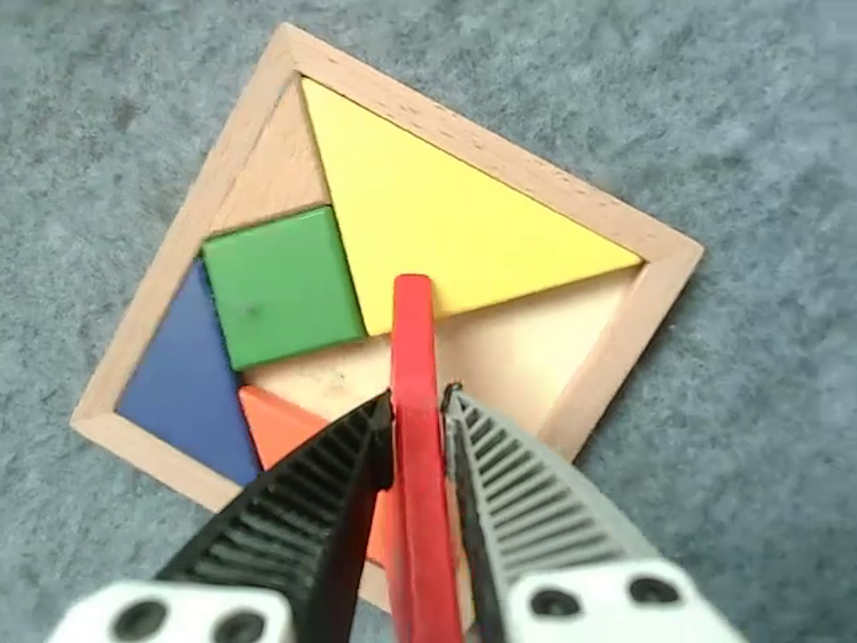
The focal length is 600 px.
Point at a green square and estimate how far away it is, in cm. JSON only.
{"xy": [283, 284], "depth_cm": 15.3}
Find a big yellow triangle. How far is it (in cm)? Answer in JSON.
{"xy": [442, 216], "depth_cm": 14.8}
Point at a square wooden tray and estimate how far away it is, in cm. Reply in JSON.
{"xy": [536, 178], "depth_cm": 14.5}
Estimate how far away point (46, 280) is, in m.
0.172
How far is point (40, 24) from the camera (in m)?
0.167
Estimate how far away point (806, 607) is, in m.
0.154
